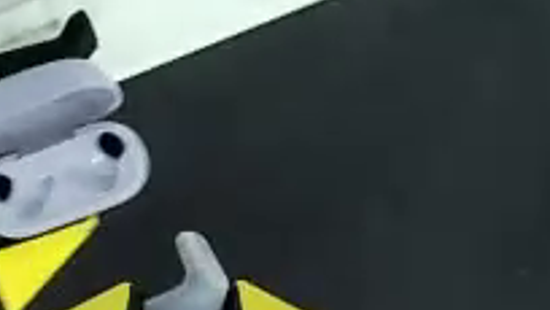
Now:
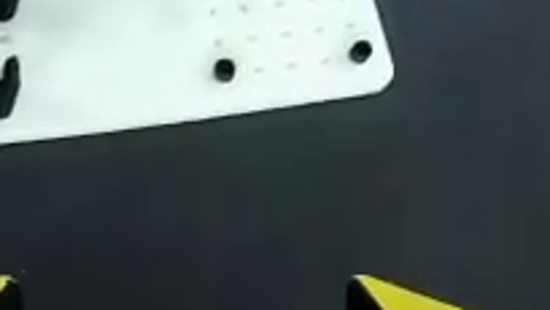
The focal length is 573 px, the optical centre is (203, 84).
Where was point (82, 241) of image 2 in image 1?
[184, 174]
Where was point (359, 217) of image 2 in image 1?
[424, 86]
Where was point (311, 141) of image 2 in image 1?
[368, 25]
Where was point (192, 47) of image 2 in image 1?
out of view
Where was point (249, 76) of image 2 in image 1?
out of view
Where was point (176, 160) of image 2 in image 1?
[252, 71]
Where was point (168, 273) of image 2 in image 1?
[274, 181]
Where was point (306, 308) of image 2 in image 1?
[399, 181]
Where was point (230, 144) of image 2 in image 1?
[297, 43]
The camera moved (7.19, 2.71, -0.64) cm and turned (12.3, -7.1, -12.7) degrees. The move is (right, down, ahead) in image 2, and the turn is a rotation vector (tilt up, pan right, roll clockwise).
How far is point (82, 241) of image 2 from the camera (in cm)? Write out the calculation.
Match in image 1: (184, 174)
Lens distortion: too large to triangulate
Depth by eye ≈ 28.6 cm
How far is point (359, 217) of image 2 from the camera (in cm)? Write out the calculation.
Match in image 1: (424, 86)
Lens distortion: too large to triangulate
Depth by eye ≈ 29.6 cm
